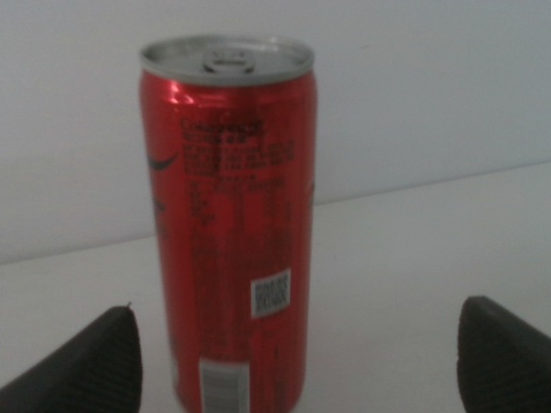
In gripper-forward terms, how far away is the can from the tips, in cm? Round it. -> 5 centimetres or so.
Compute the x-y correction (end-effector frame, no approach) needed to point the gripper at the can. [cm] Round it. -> Move the gripper 2 centimetres to the left and 1 centimetre up.
